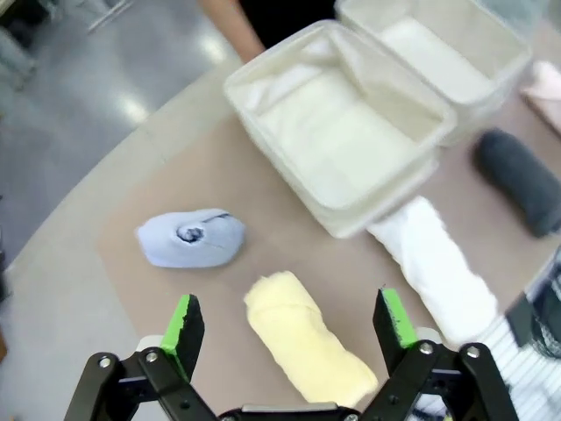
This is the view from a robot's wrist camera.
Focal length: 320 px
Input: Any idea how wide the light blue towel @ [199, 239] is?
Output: ~0.089 metres
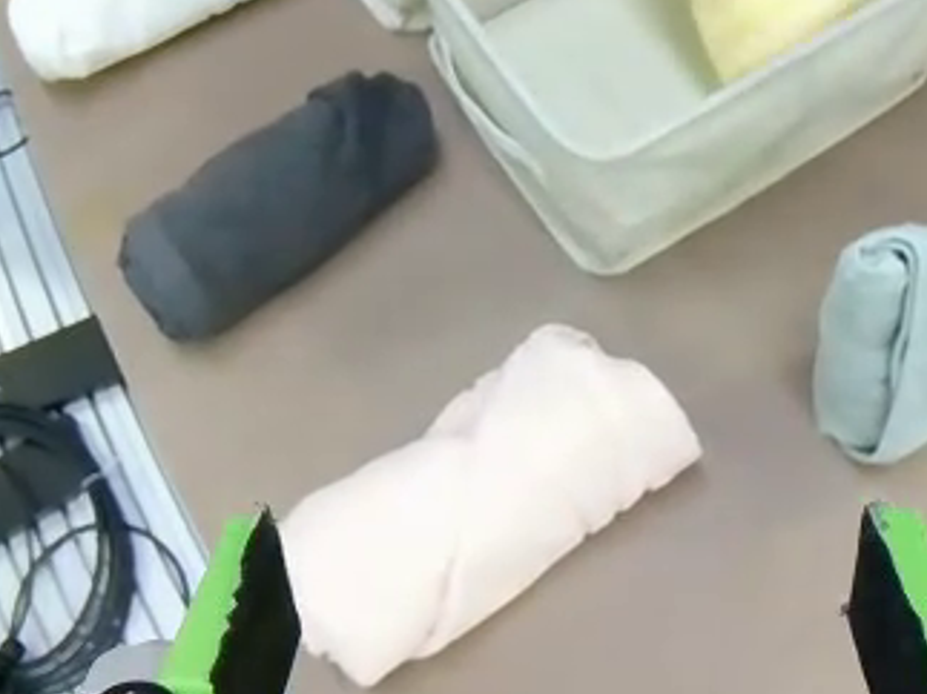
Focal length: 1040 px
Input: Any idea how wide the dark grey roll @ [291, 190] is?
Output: ~0.085 metres
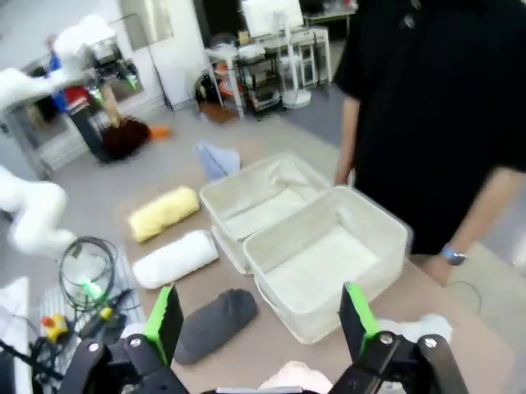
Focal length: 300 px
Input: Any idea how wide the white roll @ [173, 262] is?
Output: ~0.086 metres
